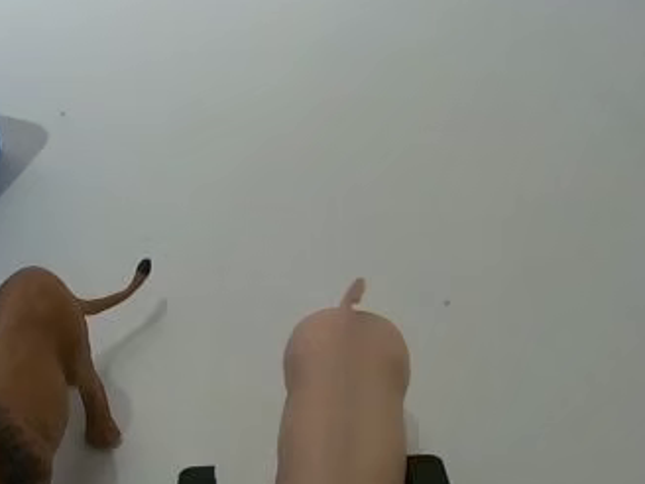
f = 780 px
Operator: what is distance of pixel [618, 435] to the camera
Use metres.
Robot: 0.210 m.
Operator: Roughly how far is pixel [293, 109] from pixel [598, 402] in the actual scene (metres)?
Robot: 0.174 m.
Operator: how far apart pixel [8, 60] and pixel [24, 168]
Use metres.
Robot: 0.090 m.
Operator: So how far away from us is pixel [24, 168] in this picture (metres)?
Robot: 0.300 m.
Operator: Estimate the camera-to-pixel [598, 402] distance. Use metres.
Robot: 0.218 m.
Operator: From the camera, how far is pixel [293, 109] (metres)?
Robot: 0.329 m.
